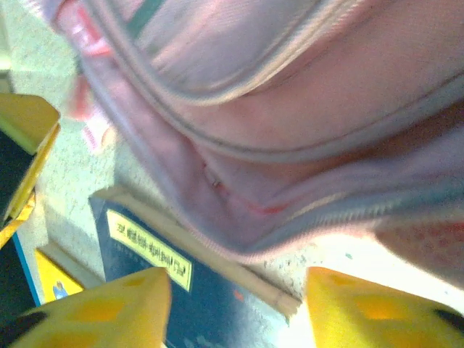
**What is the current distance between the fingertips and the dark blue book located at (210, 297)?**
5.0 in.

